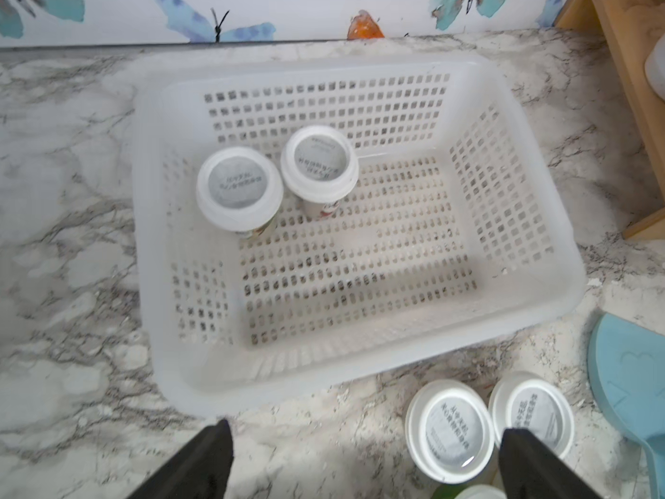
The spot at <519, 165> or the spot at <200, 402>, which one's closer?
A) the spot at <200, 402> B) the spot at <519, 165>
A
Tell me how far into the scene the white basket located at <516, 202> sits, measured from the camera.
A) 50.8 centimeters B) 29.3 centimeters C) 16.9 centimeters
B
From the camera's point of view, which is nearer: the spot at <583, 381> or the spot at <263, 495>?
A) the spot at <583, 381> B) the spot at <263, 495>
B
Is the spot at <52, 405> less than 20 centimeters from the camera?
A) Yes B) No
B
Tell me the distance from the camera to the spot at <13, 339>.
A) 31.7 centimeters B) 48.5 centimeters
A
Looking at this photo, what's the depth of the spot at <320, 78>?
A) 15.0 centimeters B) 31.2 centimeters
B
